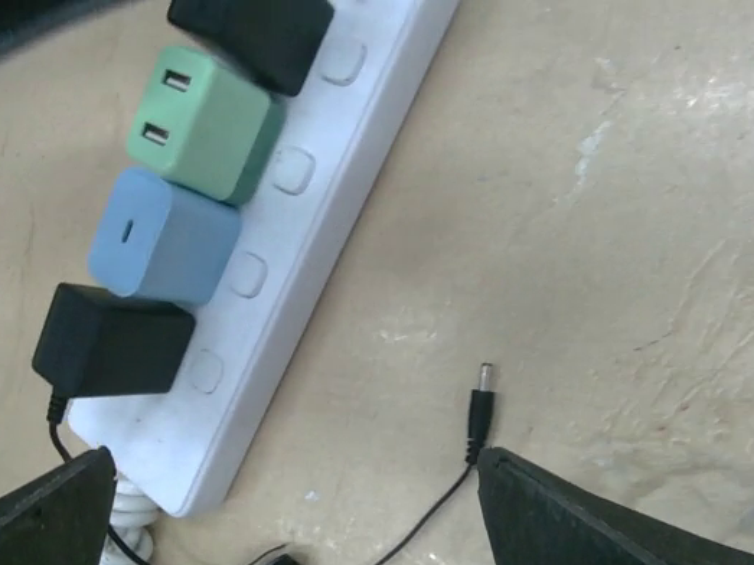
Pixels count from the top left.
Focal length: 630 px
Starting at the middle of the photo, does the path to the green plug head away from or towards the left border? towards
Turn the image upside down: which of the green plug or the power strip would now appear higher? the power strip
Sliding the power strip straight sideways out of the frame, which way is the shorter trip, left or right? left
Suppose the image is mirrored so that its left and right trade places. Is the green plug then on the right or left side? right
